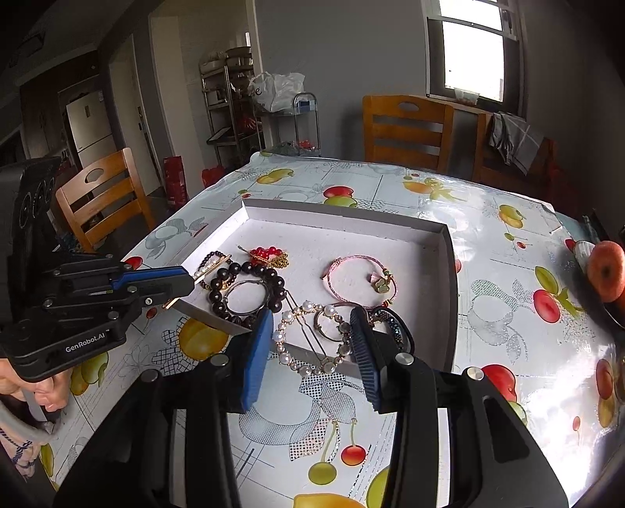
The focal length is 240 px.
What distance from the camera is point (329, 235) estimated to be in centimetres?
31.4

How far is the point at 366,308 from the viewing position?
0.722 feet

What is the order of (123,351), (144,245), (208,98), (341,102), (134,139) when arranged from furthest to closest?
(134,139) > (208,98) > (341,102) > (144,245) > (123,351)

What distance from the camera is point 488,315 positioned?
0.20 m

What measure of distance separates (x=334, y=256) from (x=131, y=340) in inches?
10.36

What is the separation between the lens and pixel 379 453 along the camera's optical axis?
0.12m

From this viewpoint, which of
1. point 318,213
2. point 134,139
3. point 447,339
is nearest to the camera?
point 447,339

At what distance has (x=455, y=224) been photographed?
31.9 cm

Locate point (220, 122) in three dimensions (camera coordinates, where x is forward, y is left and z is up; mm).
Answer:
(2188, 960, 1448)

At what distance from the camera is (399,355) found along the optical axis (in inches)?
3.03

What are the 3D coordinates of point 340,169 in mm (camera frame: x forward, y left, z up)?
(492, -68, 186)

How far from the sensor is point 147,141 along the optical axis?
2.35 meters

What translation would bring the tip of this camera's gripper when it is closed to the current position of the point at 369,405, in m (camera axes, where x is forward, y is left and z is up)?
(0.025, -0.045, -0.077)

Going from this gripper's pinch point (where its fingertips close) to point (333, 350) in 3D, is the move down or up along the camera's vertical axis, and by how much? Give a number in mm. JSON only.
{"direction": "down", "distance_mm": 42}

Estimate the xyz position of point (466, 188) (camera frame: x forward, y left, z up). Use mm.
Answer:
(403, -324, 139)

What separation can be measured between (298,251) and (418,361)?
0.23 m

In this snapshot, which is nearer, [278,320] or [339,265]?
[278,320]

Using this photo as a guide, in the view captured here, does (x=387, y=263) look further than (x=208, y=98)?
No

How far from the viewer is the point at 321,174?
484 mm

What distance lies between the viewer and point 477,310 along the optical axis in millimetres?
203

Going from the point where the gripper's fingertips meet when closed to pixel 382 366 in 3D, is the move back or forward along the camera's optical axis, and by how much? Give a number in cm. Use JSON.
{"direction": "back", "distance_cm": 5.5}

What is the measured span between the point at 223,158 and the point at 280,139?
138.2 centimetres

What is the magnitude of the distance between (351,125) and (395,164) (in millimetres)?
340

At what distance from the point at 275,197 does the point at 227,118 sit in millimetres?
2408

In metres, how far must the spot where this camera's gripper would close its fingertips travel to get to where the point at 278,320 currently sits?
0.10

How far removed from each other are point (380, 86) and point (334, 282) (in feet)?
3.77

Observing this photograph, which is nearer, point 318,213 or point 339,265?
point 339,265
